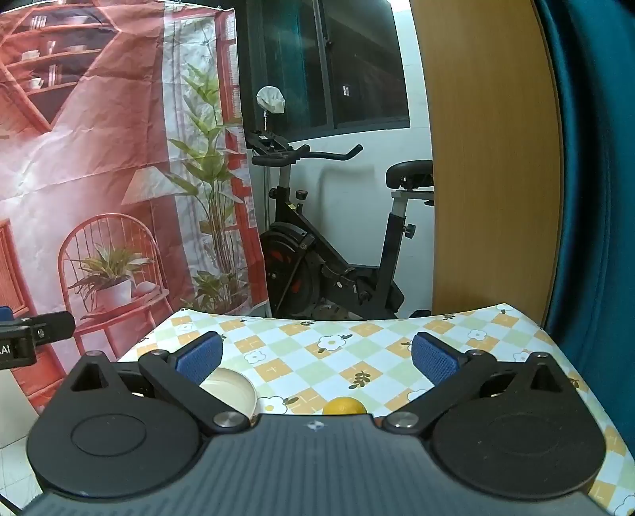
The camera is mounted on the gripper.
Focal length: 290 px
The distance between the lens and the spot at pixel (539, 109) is 0.43 meters.
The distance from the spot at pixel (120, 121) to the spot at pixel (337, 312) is 1.35 meters.
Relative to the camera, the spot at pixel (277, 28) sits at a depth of 1.63 meters.
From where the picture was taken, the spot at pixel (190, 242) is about 1.13 meters away.
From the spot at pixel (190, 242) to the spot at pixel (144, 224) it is 0.22 meters.
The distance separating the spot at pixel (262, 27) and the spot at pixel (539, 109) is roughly 2.06 meters.
